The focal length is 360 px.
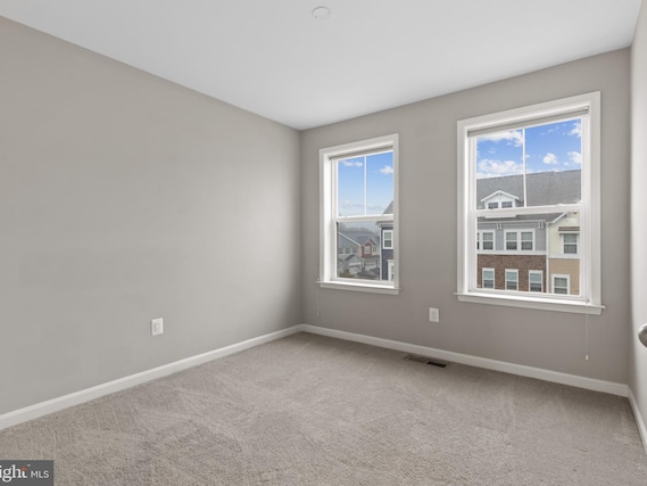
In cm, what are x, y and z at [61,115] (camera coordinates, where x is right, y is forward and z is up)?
(-172, 248, 84)

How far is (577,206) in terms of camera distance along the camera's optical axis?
2687mm

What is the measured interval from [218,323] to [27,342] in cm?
142

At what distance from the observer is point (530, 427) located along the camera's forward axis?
2109mm

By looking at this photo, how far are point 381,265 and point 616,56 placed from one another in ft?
8.30

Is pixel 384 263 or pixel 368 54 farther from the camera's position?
pixel 384 263

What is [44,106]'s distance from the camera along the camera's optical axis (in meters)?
2.41

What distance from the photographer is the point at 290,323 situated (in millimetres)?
4263

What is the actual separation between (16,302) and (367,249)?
2.92 m

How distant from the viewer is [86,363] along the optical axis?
259 cm

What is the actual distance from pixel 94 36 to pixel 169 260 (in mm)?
1628

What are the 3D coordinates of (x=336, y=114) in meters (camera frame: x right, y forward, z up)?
(0.13, 3.81, 1.34)

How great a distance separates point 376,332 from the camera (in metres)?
3.74

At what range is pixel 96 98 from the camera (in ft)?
8.65

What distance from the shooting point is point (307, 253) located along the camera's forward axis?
4.34m

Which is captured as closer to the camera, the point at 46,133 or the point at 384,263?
the point at 46,133

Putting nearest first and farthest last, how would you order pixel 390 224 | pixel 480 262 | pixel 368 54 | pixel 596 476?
1. pixel 596 476
2. pixel 368 54
3. pixel 480 262
4. pixel 390 224

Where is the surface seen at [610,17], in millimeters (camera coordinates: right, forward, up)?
(1728, 2126, 1357)

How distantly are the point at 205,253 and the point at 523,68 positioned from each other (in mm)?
3045

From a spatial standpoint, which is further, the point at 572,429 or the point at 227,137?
the point at 227,137

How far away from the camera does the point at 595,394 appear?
2492 mm

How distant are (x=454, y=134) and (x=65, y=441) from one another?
11.5 ft

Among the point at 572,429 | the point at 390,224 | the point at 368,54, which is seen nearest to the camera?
the point at 572,429
